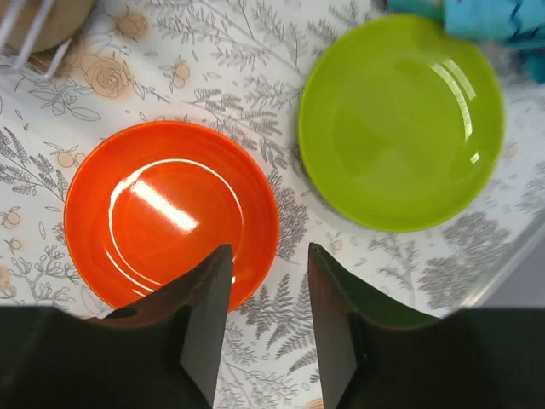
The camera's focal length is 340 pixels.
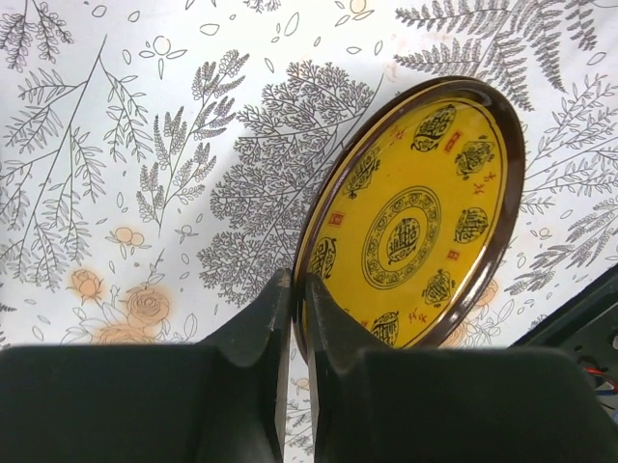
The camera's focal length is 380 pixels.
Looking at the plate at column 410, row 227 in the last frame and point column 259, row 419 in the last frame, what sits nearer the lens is point column 259, row 419 in the last frame.
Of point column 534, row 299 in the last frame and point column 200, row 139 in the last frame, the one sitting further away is point column 534, row 299 in the last frame.
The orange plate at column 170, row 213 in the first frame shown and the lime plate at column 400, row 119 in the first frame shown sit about 7 in from each other.
